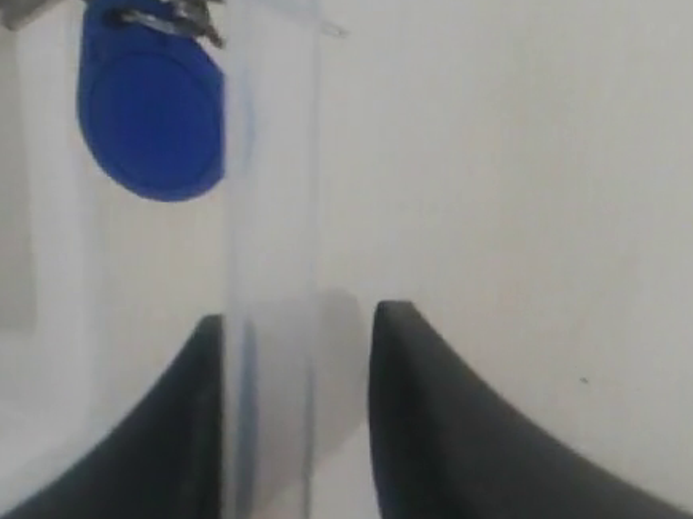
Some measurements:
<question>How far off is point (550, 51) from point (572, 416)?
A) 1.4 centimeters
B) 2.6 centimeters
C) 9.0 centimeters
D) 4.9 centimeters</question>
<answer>C)</answer>
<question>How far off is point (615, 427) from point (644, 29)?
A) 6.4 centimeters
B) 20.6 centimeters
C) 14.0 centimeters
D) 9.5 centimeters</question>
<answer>D)</answer>
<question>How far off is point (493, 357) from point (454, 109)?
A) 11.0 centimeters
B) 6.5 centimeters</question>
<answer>B)</answer>
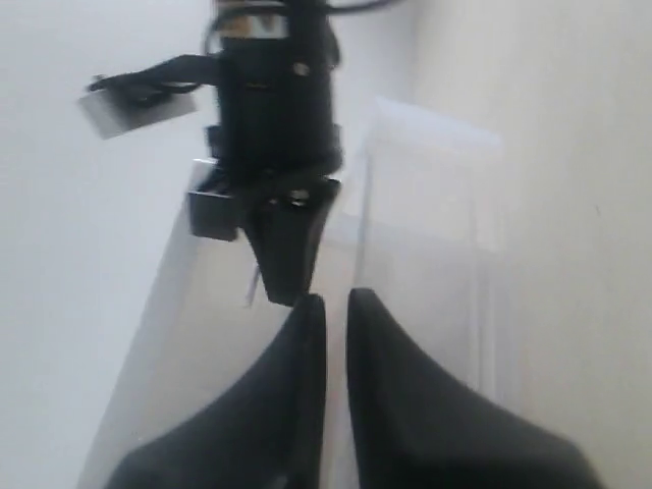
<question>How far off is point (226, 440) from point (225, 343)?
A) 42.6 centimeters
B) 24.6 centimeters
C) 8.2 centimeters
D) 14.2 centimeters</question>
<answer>B)</answer>
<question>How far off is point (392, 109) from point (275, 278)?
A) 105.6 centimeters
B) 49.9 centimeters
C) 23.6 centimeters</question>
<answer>B)</answer>
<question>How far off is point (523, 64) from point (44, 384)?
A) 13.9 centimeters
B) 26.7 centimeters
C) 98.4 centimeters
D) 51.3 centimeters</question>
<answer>D)</answer>
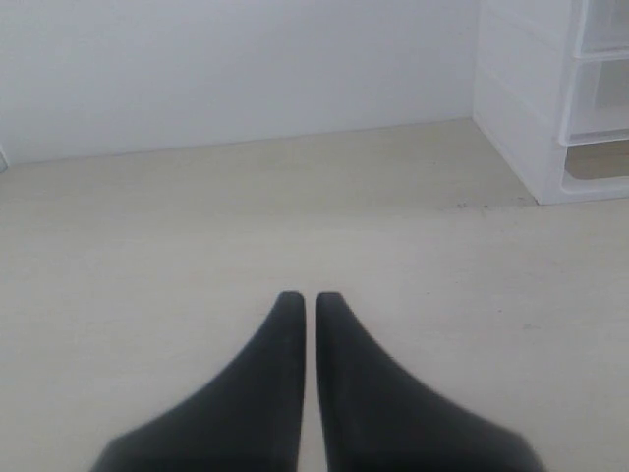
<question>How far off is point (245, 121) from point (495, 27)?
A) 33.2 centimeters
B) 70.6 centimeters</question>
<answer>A)</answer>
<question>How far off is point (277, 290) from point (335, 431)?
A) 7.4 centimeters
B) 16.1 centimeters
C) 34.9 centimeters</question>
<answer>C)</answer>
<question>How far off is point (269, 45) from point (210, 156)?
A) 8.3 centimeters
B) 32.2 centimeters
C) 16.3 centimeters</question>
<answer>C)</answer>
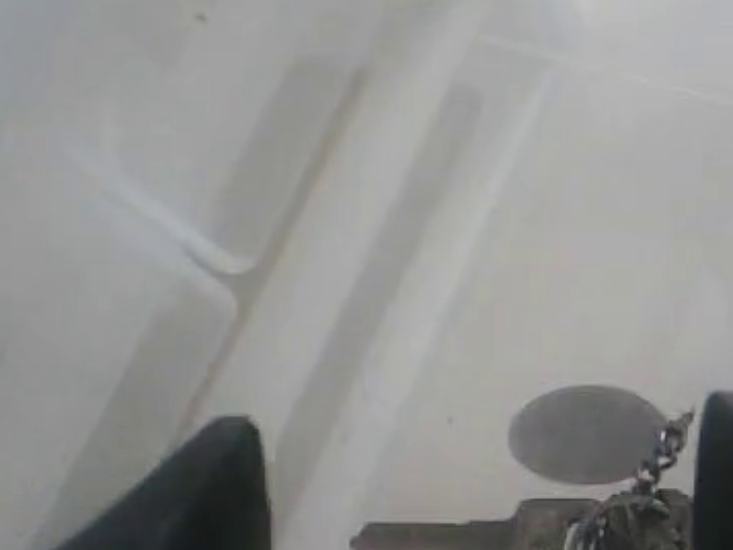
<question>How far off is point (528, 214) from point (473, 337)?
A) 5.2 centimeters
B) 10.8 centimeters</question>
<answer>A)</answer>
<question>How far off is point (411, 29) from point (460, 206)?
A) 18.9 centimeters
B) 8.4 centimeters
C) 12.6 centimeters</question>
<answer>B)</answer>
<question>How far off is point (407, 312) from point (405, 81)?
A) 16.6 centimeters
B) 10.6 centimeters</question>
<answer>B)</answer>
